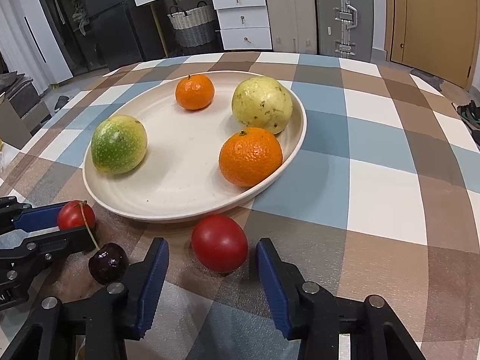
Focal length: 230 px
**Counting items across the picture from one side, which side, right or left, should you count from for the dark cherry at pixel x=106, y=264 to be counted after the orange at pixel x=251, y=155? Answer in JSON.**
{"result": "right"}

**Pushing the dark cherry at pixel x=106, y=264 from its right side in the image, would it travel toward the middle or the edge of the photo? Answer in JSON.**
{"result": "the edge"}

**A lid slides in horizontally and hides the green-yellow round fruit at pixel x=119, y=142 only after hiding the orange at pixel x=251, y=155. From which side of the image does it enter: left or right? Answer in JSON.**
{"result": "right"}

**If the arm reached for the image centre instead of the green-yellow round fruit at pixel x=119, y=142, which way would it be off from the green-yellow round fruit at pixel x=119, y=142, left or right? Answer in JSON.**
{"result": "right"}

